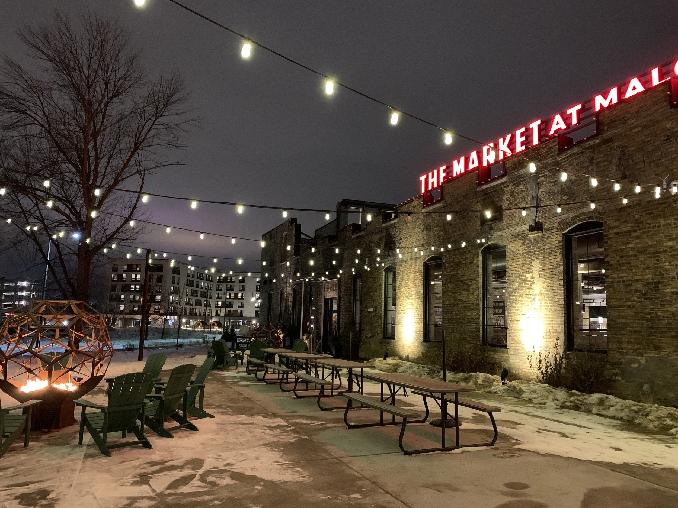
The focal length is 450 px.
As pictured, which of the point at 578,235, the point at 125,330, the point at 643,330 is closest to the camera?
the point at 643,330

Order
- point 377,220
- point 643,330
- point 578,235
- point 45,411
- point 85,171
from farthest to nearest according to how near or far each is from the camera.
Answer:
1. point 377,220
2. point 85,171
3. point 578,235
4. point 643,330
5. point 45,411

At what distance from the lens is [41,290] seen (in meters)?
22.0

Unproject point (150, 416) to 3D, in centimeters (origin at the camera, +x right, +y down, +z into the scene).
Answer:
(-256, 221, 613)

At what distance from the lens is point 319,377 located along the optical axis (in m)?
12.9

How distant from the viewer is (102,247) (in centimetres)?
1550

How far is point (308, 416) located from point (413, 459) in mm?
2696

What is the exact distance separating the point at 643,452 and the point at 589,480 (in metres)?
1.77

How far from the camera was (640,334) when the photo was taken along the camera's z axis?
28.1 ft

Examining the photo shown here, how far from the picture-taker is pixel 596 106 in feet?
33.4

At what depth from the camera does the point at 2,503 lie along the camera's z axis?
11.8 ft

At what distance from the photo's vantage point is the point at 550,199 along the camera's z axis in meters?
10.9

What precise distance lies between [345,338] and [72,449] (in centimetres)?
1448

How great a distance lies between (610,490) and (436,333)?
1081cm

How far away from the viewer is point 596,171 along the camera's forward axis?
9844mm

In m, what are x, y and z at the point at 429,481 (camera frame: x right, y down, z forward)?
(0.87, 2.19, 4.34)

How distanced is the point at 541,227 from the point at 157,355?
29.4 feet

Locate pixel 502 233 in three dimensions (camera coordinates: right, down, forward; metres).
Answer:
(4.43, -0.55, 12.23)

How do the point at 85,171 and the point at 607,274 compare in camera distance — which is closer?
the point at 607,274

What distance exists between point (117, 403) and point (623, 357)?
8.88 m

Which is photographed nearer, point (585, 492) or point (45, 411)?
point (585, 492)

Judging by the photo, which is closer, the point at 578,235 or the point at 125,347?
the point at 578,235

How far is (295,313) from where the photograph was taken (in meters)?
26.2
